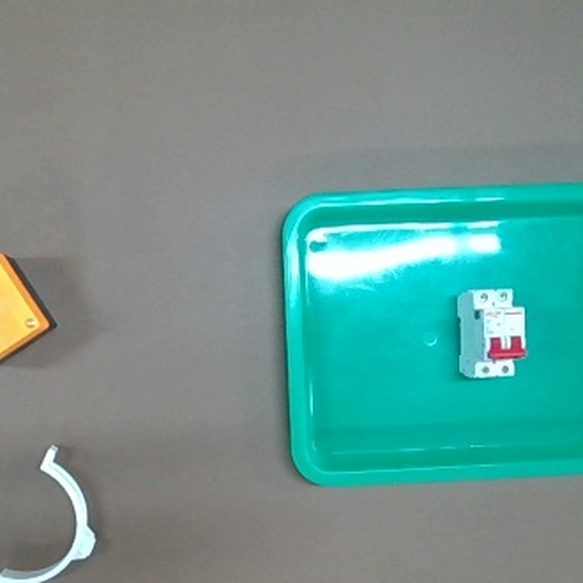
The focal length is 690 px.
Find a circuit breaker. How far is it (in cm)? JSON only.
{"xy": [490, 334], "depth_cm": 57.6}
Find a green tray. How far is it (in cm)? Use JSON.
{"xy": [465, 196], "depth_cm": 60.9}
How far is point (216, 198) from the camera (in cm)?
62.8
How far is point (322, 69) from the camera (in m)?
0.618
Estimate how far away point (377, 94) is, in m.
0.621
